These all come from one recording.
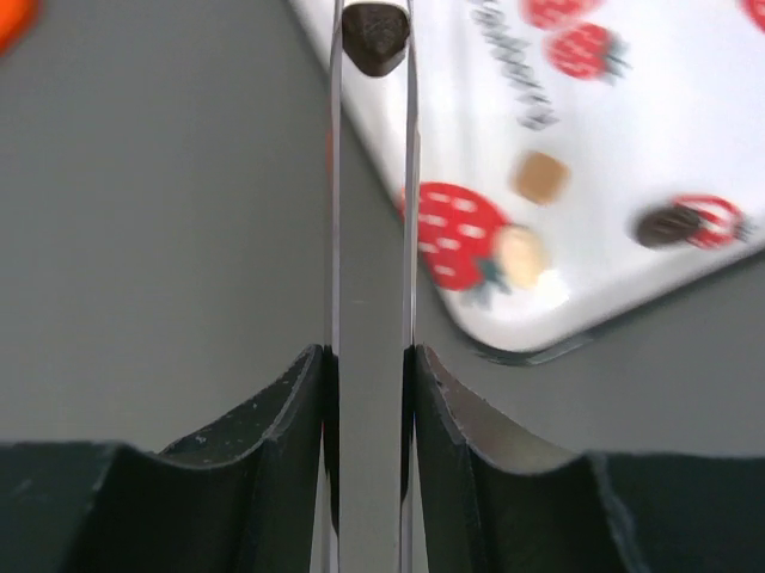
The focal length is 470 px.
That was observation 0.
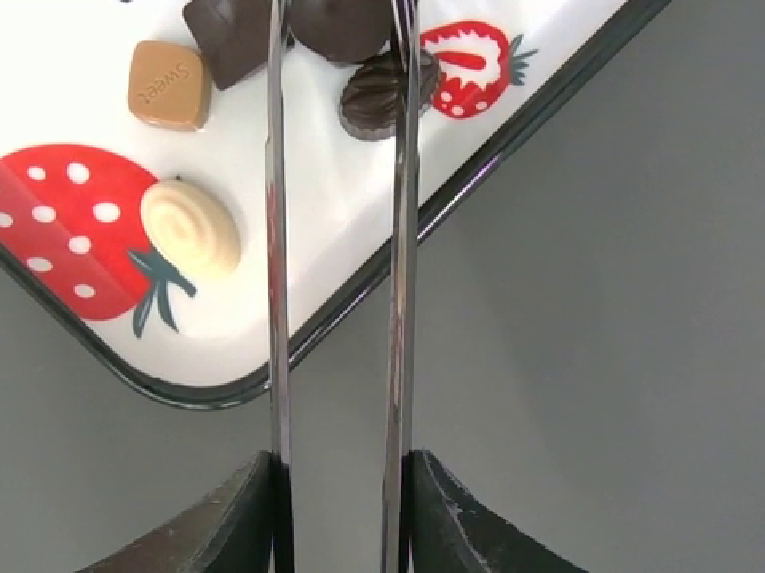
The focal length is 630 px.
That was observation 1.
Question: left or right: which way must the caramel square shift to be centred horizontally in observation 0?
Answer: Left

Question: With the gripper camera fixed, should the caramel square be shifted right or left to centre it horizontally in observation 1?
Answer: Right

